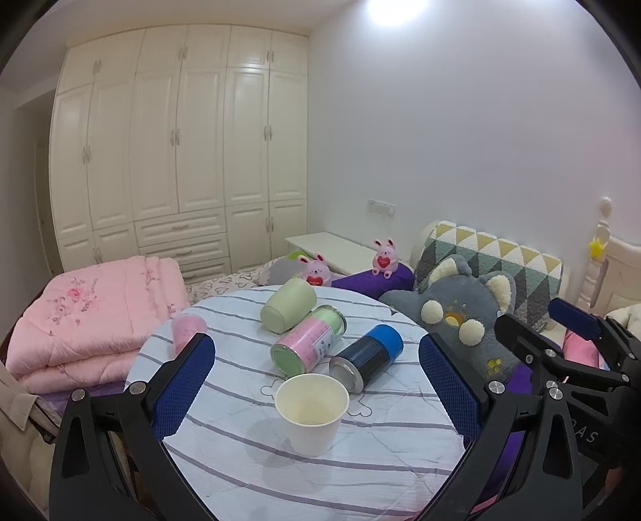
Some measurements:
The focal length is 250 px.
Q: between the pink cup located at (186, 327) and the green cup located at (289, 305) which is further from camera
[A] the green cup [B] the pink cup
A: A
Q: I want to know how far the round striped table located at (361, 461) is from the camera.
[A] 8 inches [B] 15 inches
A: A
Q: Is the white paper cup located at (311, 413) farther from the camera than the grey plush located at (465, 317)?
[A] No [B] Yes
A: A
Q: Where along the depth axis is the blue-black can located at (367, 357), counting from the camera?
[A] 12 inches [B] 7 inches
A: A
